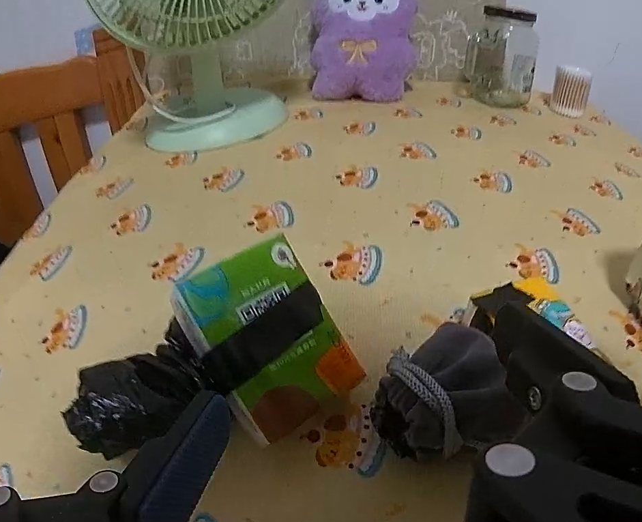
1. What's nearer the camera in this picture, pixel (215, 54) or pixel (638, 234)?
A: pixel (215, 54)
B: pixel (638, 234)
B
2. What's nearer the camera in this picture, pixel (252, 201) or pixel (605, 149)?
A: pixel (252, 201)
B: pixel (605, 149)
A
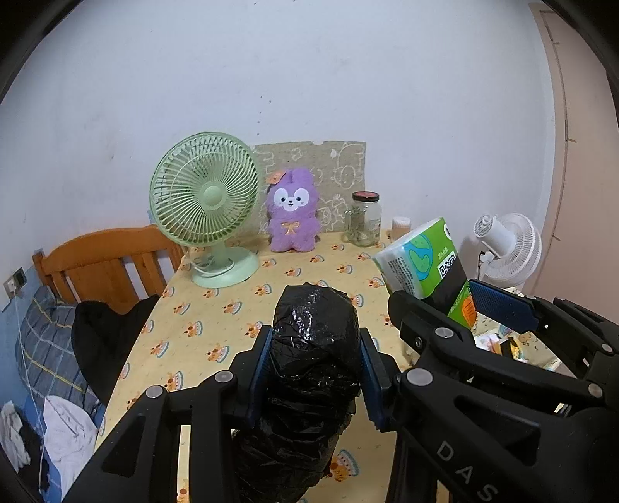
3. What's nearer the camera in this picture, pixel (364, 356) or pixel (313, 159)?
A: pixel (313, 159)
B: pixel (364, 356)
B
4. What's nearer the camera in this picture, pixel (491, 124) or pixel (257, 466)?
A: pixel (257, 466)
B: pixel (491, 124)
A
